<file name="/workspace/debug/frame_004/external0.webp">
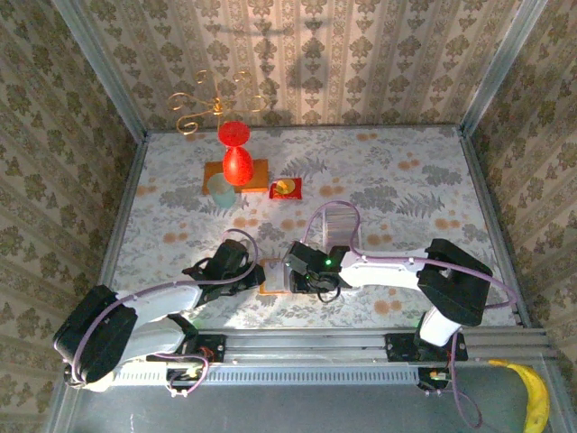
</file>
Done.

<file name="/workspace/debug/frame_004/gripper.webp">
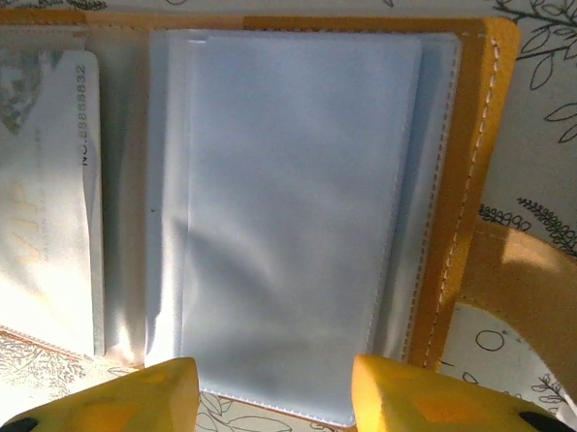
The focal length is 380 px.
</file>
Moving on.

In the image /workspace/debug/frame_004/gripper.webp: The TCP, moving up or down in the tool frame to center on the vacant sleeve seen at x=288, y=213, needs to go 0.037 m up.
